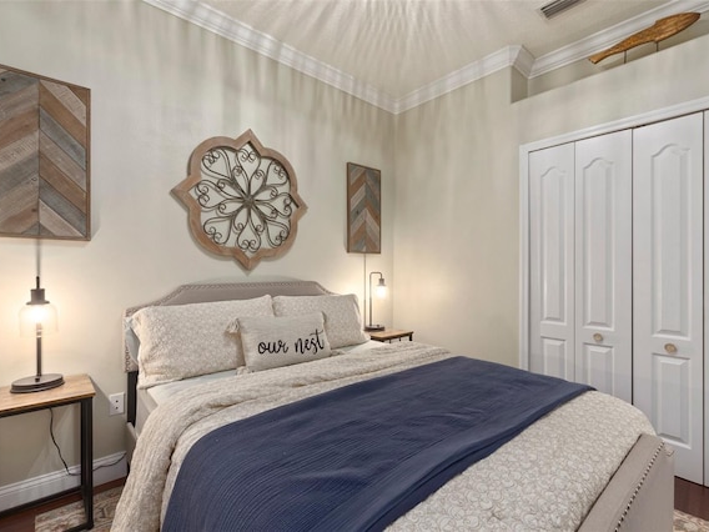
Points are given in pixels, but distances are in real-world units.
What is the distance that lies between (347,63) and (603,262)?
2507 millimetres

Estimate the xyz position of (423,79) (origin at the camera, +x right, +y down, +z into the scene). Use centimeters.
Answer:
(63, -170, 343)

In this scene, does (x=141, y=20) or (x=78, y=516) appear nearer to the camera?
(x=78, y=516)

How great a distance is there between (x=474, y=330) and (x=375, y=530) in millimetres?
2605

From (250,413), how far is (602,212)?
252 cm

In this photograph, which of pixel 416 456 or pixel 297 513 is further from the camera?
pixel 416 456

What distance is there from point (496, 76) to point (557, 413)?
2.71 meters

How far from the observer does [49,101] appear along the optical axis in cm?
198

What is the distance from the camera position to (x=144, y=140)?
231 centimetres

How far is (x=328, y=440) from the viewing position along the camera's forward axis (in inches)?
47.5

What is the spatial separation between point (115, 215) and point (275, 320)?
110 centimetres

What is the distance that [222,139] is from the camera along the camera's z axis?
8.54ft

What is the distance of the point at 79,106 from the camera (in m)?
2.06

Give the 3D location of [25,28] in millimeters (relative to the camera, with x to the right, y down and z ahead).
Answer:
(-1678, -1214, 1953)

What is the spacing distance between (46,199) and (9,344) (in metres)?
0.75

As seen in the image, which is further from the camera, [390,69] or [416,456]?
[390,69]

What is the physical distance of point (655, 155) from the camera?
2310 mm

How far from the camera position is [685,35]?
7.98 ft

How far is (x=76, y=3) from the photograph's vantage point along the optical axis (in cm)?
209

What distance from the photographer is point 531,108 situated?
2.89 metres

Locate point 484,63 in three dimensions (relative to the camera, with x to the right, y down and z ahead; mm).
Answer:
(1079, -1675, 3093)

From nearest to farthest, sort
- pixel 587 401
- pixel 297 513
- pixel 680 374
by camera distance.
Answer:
pixel 297 513 < pixel 587 401 < pixel 680 374

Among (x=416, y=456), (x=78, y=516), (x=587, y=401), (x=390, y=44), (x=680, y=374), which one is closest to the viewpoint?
(x=416, y=456)
